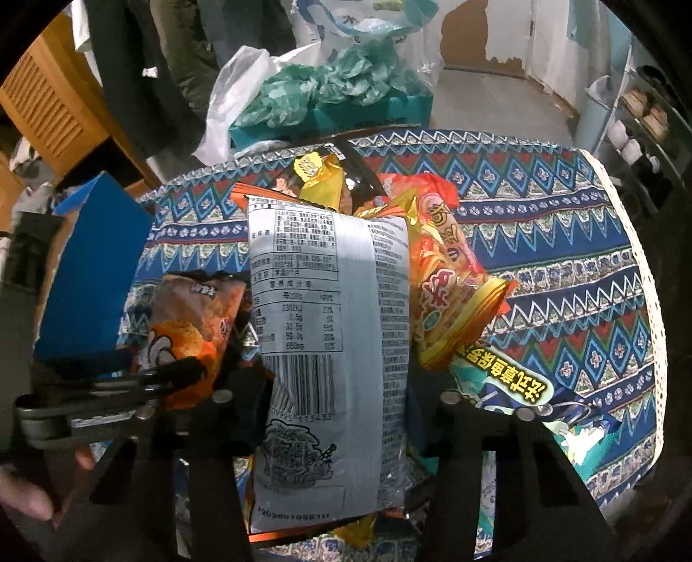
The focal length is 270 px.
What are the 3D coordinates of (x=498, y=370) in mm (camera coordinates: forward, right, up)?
(136, 101, -56)

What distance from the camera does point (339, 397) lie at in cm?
8.2

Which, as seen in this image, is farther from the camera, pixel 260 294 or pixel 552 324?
pixel 552 324

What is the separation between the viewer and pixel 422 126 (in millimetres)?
391

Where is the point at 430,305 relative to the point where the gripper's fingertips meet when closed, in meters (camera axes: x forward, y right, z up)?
(0.014, 0.053, 0.022)

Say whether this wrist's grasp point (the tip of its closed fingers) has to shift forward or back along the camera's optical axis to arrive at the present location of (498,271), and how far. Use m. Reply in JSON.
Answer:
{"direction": "forward", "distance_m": 0.074}

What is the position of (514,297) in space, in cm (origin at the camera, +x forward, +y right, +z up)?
(18.9, 15.3, -1.5)

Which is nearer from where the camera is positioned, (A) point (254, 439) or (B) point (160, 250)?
(A) point (254, 439)

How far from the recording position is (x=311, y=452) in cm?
7.5

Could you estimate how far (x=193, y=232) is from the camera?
0.269 meters

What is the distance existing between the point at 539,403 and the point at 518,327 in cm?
8.2

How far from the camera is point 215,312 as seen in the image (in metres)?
0.190

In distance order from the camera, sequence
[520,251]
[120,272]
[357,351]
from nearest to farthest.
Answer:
[357,351]
[520,251]
[120,272]

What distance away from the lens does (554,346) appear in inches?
6.36

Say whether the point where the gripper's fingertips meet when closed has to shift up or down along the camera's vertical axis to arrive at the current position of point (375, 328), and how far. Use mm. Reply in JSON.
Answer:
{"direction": "up", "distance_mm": 19}

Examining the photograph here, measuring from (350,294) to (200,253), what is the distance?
227 millimetres

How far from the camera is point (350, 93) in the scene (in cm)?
30.7

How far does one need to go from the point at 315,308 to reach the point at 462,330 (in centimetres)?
8.9

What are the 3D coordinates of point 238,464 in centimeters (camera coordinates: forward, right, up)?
(16.4, -7.6, -14.6)

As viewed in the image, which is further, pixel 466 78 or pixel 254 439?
pixel 466 78

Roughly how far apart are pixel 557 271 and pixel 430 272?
0.505 feet

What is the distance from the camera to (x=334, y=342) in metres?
0.087

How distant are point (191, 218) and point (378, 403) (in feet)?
0.951

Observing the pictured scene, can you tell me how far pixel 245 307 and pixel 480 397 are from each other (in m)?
0.198

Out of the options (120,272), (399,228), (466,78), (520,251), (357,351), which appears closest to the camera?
(357,351)

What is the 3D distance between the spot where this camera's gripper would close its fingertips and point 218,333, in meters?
0.104

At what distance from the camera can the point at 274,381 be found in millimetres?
83
